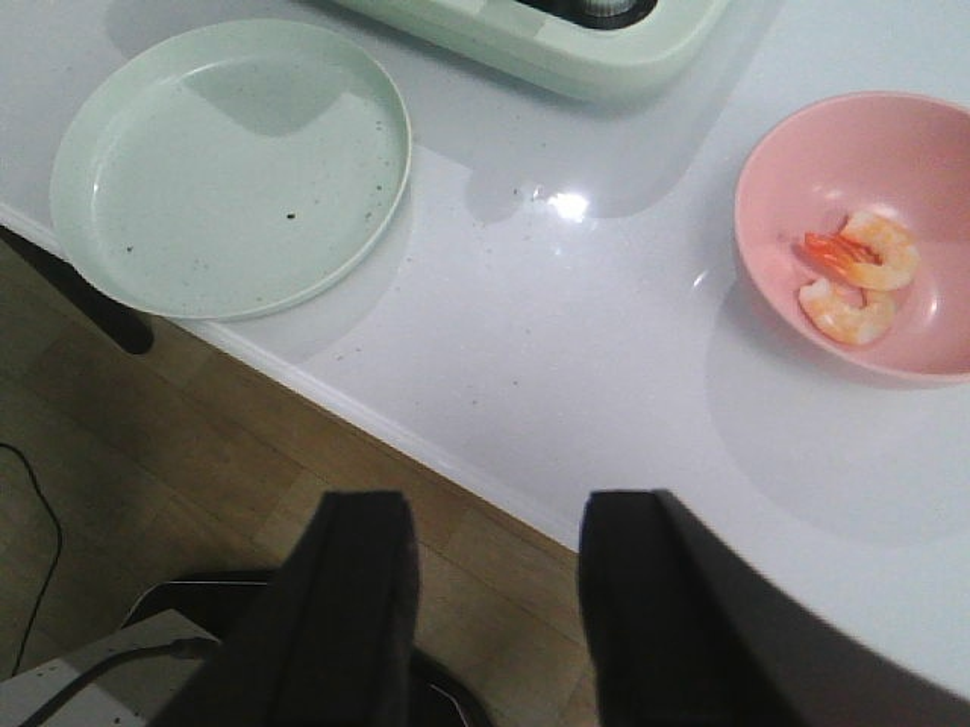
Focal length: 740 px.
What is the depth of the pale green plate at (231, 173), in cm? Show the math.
Actual span ≈ 18.3 cm
Opposite edges: (55, 168), (408, 168)
Apparent span = 408 - 55 = 353 px
Distance = focal length · actual span / apparent span = 740 · 18.3 / 353 = 38.4 cm
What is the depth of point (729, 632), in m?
0.075
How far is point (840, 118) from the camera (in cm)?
32.9
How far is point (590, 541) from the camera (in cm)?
10.0
